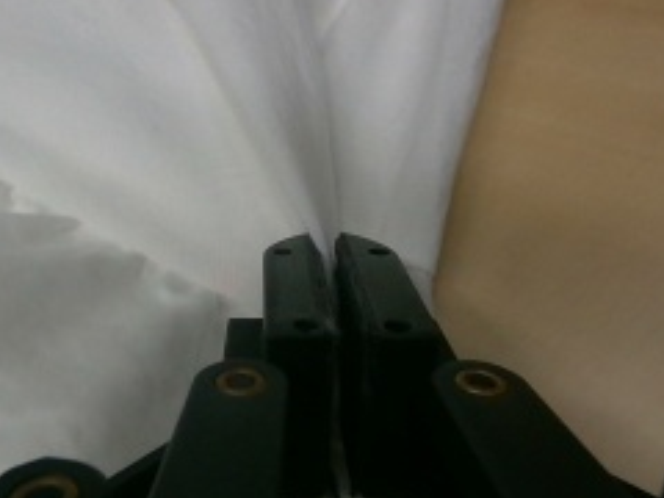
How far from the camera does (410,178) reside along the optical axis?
124 millimetres

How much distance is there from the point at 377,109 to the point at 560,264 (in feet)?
0.164

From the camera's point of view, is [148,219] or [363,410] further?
[148,219]

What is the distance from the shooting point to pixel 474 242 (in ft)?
0.394

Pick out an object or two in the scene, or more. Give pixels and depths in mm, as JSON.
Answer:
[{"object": "white cloth", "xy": [23, 208], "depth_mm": 145}]

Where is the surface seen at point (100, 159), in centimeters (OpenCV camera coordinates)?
(-5.7, -2.2, 14.3)

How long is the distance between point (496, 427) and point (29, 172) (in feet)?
0.436

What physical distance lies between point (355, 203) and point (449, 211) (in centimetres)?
1.9

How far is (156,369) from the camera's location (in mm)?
109

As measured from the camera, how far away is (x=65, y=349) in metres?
0.112

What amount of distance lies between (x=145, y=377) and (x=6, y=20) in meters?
0.119

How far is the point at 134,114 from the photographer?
0.145 m

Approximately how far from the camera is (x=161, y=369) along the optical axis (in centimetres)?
11.0

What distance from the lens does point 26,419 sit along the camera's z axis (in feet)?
0.333

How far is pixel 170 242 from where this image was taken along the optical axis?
5.09 inches

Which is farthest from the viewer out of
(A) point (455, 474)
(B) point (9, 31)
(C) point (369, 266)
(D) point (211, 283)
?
(B) point (9, 31)

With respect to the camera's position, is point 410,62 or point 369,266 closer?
point 369,266

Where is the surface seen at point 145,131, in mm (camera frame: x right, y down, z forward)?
(-45, -28, 142)
